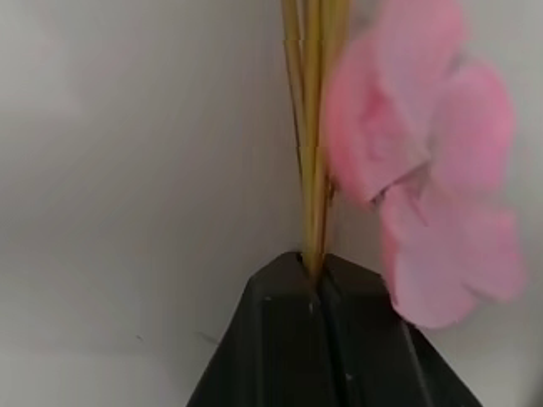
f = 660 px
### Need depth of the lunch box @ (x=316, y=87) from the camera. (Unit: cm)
I don't see any lunch box in this image.

